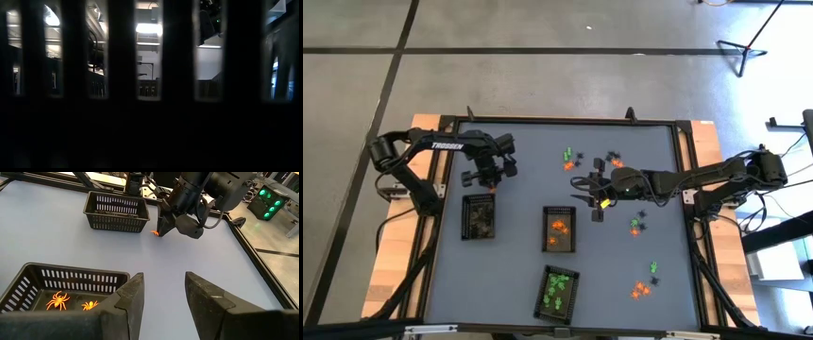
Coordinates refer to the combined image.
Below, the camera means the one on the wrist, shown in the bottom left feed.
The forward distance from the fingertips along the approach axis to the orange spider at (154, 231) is 13.0 inches.
